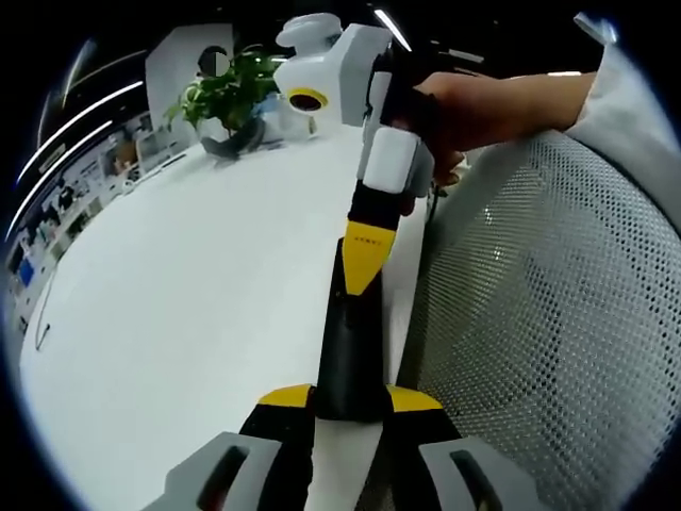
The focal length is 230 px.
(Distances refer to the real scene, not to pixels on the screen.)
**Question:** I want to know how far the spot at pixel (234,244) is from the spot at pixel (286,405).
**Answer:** approximately 7.3in

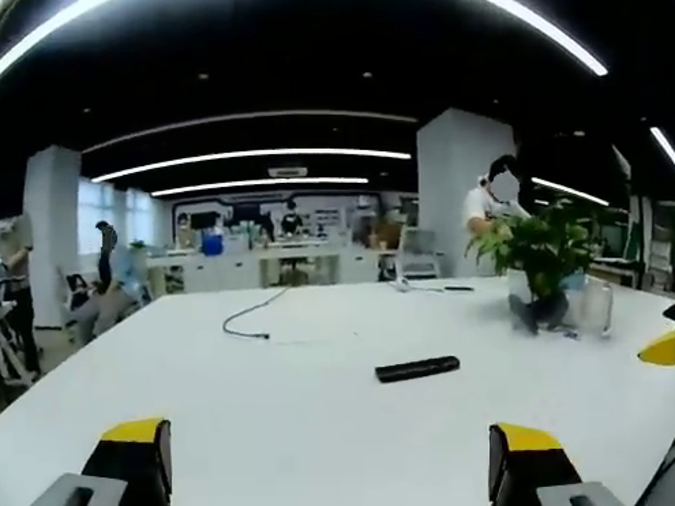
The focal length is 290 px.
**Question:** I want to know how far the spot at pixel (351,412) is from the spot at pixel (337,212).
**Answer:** approximately 181.7in

